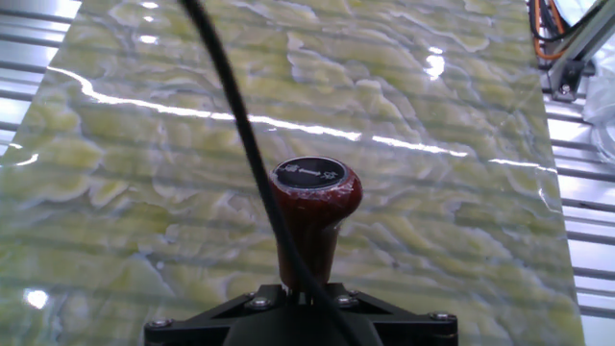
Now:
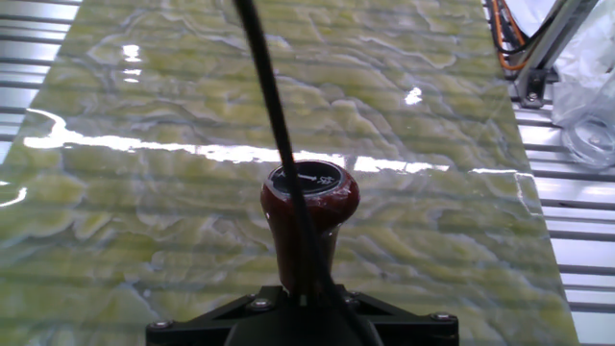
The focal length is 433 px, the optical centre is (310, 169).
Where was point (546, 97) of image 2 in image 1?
[580, 91]
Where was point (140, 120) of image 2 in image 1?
[160, 87]
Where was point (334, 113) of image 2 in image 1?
[358, 93]
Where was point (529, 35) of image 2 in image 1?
[571, 22]
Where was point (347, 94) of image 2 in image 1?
[372, 73]
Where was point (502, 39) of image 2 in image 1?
[539, 25]
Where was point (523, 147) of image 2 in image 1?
[550, 142]
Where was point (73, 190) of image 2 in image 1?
[90, 156]
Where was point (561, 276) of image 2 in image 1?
[575, 278]
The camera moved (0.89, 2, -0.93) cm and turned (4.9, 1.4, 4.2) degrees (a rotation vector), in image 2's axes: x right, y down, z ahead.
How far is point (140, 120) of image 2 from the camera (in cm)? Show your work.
Match in image 1: (160, 87)
Lens distortion: small
With the camera's turn undone = (160, 87) rotated by (-4.9, -1.4, -4.2) degrees = (146, 136)
Parallax in y = 136 - 120 = 16 px
Pixels from centre = 136 - 169 = -33 px
Depth = (focal length * move down - pixels from centre * move ahead) / parallax = (433 * 2 - (-33) * (-0.93)) / 16 = (866 - 30.69) / 16 = 835.31 / 16 = 52.2 cm
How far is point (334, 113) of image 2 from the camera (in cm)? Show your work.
Match in image 1: (358, 93)
Lens distortion: small
With the camera's turn undone = (358, 93) rotated by (-4.9, -1.4, -4.2) degrees = (343, 128)
Parallax in y = 128 - 113 = 15 px
Pixels from centre = 128 - 169 = -41 px
Depth = (focal length * move down - pixels from centre * move ahead) / parallax = (433 * 2 - (-41) * (-0.93)) / 15 = (866 - 38.13) / 15 = 827.87 / 15 = 55.2 cm
